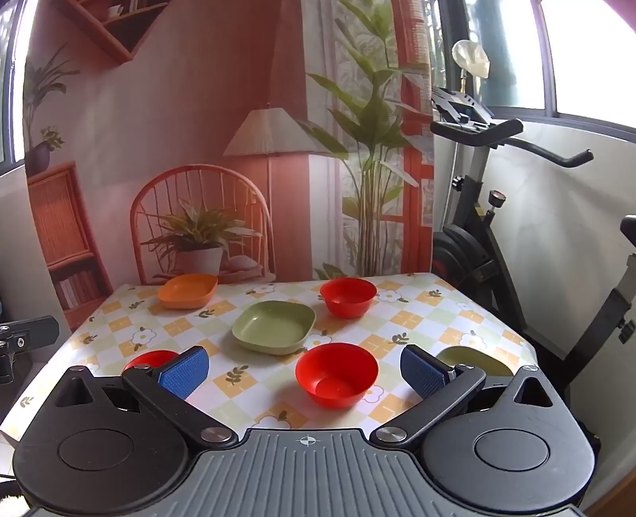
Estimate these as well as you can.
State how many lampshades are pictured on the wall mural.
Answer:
One
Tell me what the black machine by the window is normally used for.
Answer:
Indoor cycling exercise
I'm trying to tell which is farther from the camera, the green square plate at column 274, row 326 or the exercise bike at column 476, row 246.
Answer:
exercise bike
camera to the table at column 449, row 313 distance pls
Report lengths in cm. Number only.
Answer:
59.6
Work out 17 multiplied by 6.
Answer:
102
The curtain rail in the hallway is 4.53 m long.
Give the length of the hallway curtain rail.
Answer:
The hallway curtain rail is 4.53 m long.
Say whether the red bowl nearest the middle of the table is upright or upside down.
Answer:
Upright
